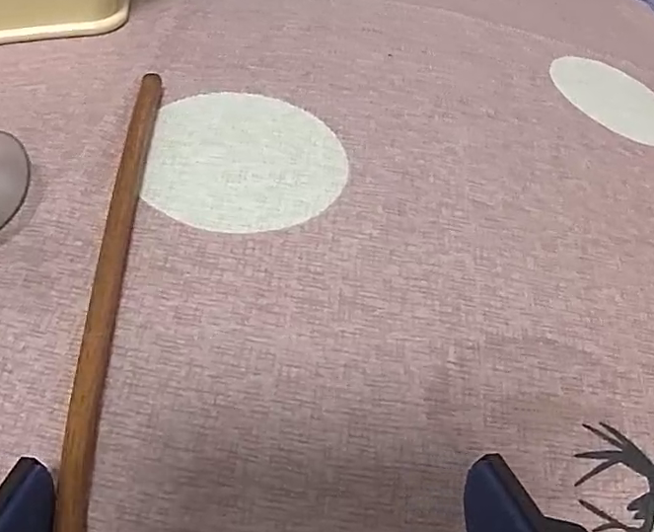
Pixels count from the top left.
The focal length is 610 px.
Which one is deeper in the image, the point at (640, 204) or the point at (300, 527)?
Answer:
In this photo, of the point at (300, 527) and the point at (640, 204), the more distant one is the point at (640, 204).
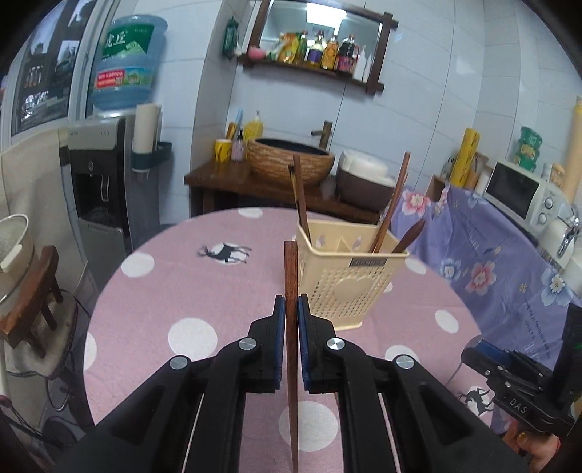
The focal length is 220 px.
Which one is deeper in the image, the brown wooden chopstick at (291, 277) or the point at (277, 393)?
Answer:
In this photo, of the point at (277, 393) and the brown wooden chopstick at (291, 277), the more distant one is the point at (277, 393).
